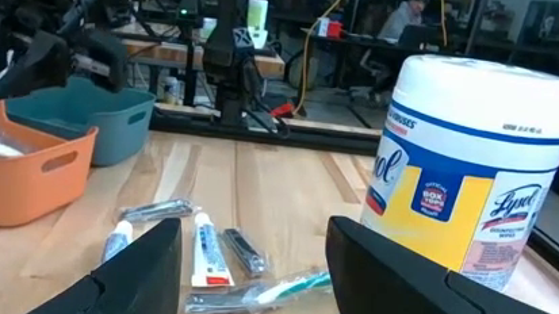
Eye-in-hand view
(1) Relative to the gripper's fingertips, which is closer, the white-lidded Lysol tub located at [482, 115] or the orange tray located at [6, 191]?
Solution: the white-lidded Lysol tub
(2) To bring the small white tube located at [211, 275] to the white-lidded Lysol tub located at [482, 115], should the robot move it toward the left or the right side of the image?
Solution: right
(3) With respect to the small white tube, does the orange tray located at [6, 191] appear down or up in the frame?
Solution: up
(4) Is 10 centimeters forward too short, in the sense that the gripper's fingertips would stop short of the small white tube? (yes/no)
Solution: yes
